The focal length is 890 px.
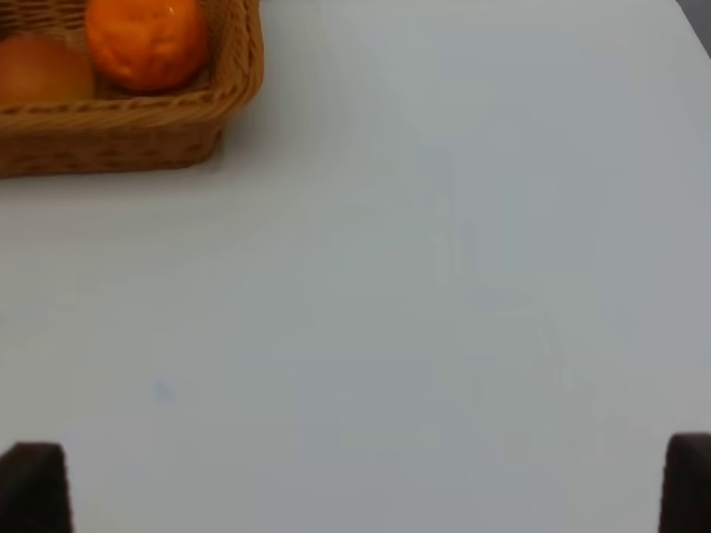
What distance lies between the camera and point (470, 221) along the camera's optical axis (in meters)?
0.521

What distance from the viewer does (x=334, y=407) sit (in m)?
0.433

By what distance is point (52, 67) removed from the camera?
0.504m

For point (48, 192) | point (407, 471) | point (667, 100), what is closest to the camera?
point (407, 471)

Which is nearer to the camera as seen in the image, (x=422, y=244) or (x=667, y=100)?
(x=422, y=244)

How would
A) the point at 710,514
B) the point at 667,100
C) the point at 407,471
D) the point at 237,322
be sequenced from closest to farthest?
1. the point at 710,514
2. the point at 407,471
3. the point at 237,322
4. the point at 667,100

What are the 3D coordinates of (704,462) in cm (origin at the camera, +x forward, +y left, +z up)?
(10.7, -4.1, -2.3)

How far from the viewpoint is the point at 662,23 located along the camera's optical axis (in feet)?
2.177

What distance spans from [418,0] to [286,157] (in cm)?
20.1

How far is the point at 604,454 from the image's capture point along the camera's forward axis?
16.54 inches

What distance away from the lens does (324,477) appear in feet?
1.338

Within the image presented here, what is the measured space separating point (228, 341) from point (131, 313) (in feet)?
0.180

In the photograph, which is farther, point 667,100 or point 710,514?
point 667,100

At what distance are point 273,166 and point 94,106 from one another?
0.116 meters

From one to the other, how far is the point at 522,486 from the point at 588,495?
0.095 ft

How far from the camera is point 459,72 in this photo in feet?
2.028

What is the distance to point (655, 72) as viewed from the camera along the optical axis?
2.046 feet

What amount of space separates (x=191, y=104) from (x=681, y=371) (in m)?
0.288

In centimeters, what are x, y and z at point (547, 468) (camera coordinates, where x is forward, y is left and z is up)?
(41.5, -8.8, -9.2)

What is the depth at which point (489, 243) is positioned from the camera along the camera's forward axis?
0.509 metres

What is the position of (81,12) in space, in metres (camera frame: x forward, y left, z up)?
(0.607, 0.186, 0.172)

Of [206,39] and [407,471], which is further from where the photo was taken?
[206,39]

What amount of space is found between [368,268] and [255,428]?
116 mm
